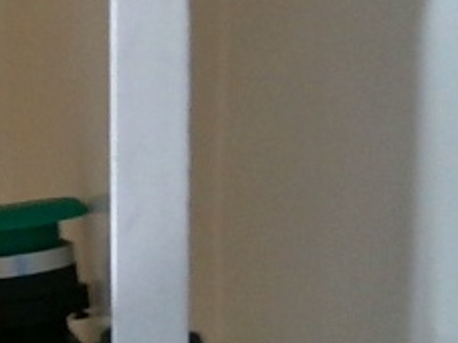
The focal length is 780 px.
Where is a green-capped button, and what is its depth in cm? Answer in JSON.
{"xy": [9, 229], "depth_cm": 21.6}
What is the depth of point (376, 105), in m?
0.188
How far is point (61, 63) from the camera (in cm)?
20.4
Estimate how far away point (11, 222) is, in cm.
21.4
